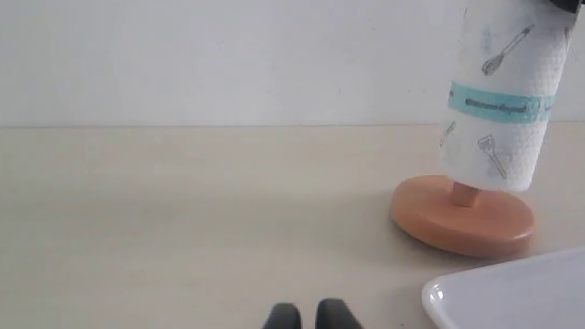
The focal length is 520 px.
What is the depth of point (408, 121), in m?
0.695
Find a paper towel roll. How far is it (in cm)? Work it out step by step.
Location: (517, 35)
Opposite edges: (454, 77), (553, 102)
Size in pixels = sqrt((553 - 454)^2 + (102 - 77)^2) = 102 px
Physical size: about 7.1 cm
Depth = focal length * physical size / size in pixels = 520 * 7.1 / 102 = 36.2 cm
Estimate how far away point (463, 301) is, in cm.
39.9
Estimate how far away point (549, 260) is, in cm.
44.4
